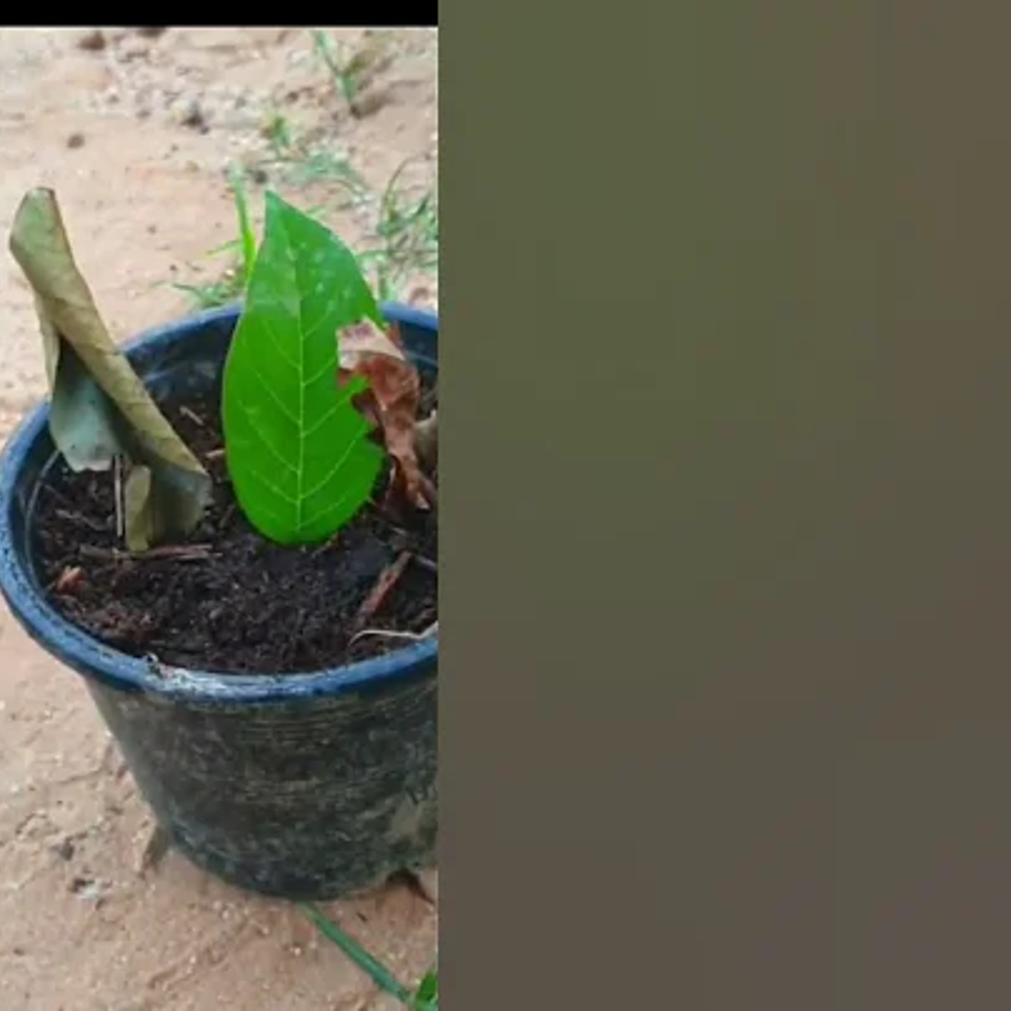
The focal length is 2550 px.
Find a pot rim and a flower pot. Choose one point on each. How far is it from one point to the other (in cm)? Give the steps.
Pot rim: pixel (146, 669), depth ≈ 91.2 cm
Flower pot: pixel (246, 731), depth ≈ 93.4 cm
Offset across the image ≈ 4.4 cm
Depth offset = 93.4 - 91.2 = 2.2 cm
Straight-line distance = sqrt(offset across the image^2 + depth offset^2) = sqrt(4.4^2 + 2.2^2) = 4.9 cm
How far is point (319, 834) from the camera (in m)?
0.996
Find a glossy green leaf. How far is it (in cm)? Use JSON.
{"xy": [296, 384], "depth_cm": 88.6}
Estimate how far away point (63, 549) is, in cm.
97.8
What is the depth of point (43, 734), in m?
1.119
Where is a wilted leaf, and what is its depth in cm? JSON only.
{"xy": [101, 386], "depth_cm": 88.6}
